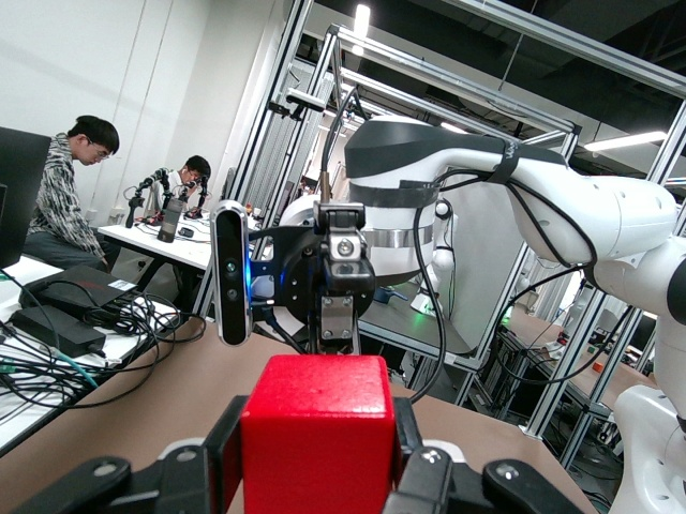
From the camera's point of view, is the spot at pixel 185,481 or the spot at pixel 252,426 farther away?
The spot at pixel 252,426 is farther.
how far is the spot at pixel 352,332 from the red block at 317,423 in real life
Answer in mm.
approx 185 mm
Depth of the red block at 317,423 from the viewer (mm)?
Looks like 131 mm.
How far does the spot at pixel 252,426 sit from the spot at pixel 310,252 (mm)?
Looks like 193 mm.
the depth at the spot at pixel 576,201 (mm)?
Roughly 436 mm from the viewpoint.
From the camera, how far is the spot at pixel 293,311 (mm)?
It's 325 mm away.
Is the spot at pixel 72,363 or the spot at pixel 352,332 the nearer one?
the spot at pixel 352,332
